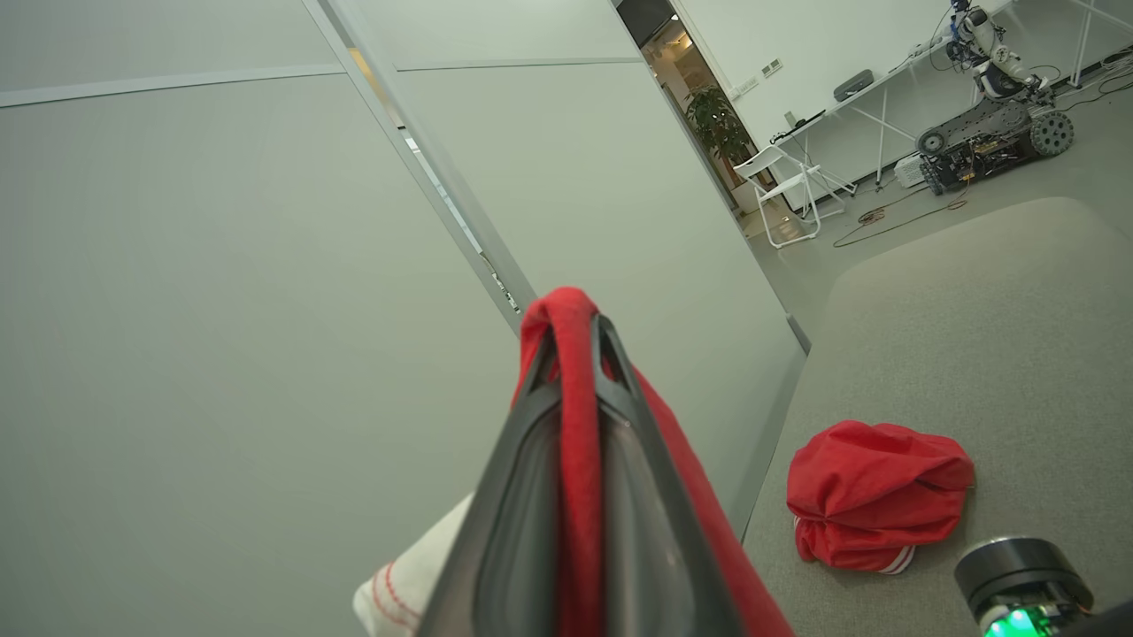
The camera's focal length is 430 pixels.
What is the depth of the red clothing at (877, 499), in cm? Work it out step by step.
Real span ≈ 14.4 cm
Edge pixels: (869, 569), (887, 424)
Span in the image = √((887 − 869)² + (569 − 424)²) = 146 px
Depth = focal length × real span ÷ span in the image = 430 × 14.4 ÷ 146 = 42.4 cm
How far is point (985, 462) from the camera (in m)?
0.439
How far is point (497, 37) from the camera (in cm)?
98.9
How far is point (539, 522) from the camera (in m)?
0.062
